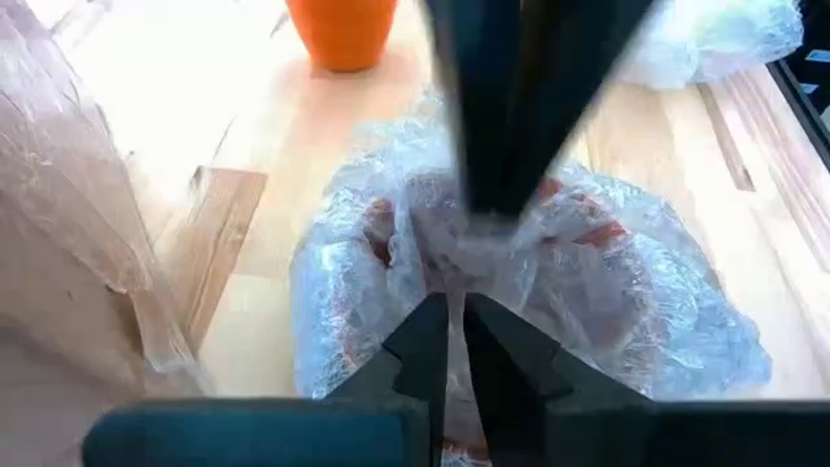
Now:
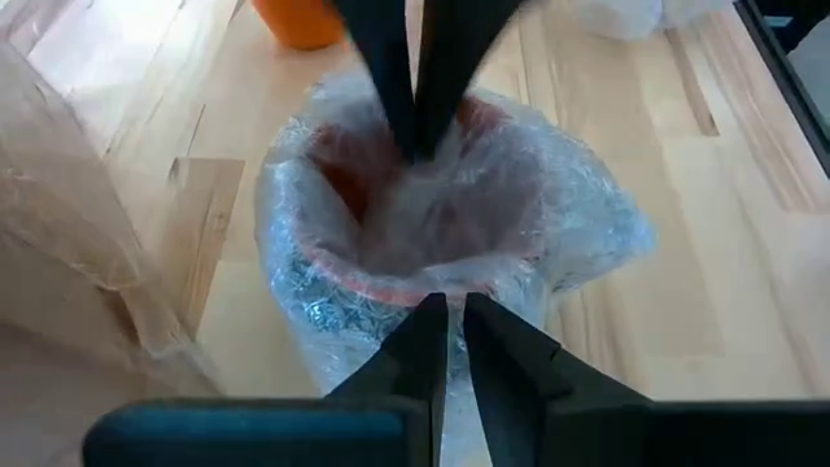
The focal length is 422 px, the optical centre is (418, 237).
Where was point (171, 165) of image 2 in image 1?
[194, 172]
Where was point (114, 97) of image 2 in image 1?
[145, 102]
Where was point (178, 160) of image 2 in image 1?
[201, 168]
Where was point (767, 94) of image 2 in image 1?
[803, 153]
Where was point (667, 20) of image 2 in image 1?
[700, 74]
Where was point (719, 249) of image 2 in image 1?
[757, 308]
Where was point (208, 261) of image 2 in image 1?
[220, 274]
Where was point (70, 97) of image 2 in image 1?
[102, 101]
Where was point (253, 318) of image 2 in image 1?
[261, 338]
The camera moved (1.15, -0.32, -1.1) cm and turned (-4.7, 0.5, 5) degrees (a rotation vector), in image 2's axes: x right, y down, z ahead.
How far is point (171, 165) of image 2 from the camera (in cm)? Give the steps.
Same point in image 1: (194, 172)
Lens distortion: small
With the camera's turn undone = (194, 172) rotated by (4.7, -0.5, -5) degrees = (180, 156)
Shift in x = 180 - 171 = 9 px, too small to triangulate
Estimated depth ≈ 26.9 cm
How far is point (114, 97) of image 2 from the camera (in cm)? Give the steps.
Same point in image 1: (145, 102)
Lens distortion: small
With the camera's turn undone = (145, 102) rotated by (4.7, -0.5, -5) degrees = (119, 88)
Shift in y = 88 - 97 = -9 px, too small to triangulate
Estimated depth ≈ 29.6 cm
